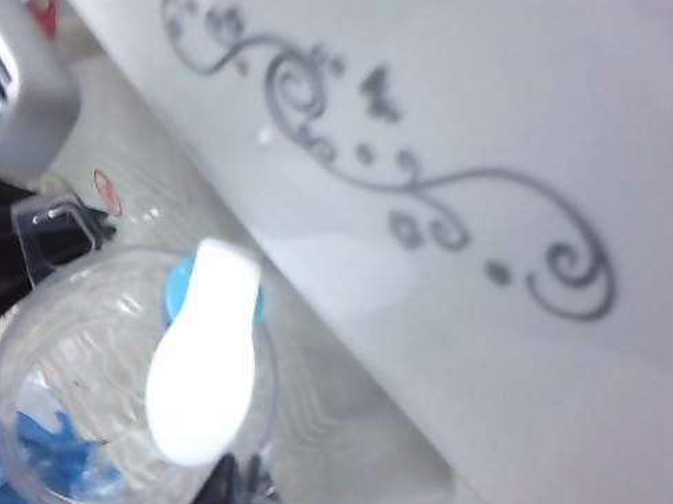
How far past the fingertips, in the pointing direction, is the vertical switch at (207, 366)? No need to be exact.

about 3 cm

